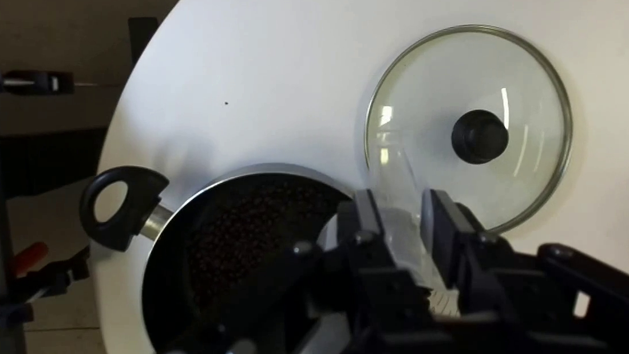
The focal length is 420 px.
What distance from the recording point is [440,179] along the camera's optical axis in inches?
19.41

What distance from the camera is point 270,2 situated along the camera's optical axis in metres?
0.46

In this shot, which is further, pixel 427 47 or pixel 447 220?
pixel 427 47

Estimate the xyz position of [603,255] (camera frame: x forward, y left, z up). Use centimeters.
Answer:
(52.9, -36.7, -9.9)

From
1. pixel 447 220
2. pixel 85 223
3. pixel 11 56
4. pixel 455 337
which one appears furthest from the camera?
pixel 11 56

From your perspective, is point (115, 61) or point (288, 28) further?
point (115, 61)

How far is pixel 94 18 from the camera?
1.24 metres

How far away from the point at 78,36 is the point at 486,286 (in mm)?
1427

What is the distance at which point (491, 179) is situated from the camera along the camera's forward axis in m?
0.50

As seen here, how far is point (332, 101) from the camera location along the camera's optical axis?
0.48 m

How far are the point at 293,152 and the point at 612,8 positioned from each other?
40.5cm

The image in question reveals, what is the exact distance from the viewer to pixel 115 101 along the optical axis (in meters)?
1.27

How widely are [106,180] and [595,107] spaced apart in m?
0.54

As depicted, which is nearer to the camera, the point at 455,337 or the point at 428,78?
the point at 455,337

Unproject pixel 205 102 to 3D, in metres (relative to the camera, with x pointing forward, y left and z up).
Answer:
(0.473, 0.122, 0.084)

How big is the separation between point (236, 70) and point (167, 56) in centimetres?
7.6

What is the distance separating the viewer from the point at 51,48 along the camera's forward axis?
124.3 cm

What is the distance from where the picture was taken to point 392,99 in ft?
1.56

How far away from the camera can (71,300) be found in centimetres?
139.7

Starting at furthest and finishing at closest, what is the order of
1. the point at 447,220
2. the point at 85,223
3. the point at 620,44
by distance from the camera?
the point at 620,44 > the point at 85,223 > the point at 447,220

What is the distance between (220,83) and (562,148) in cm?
40.7

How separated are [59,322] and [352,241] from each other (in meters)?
1.60

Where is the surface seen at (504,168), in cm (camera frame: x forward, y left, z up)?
(49.6, -22.7, 1.1)
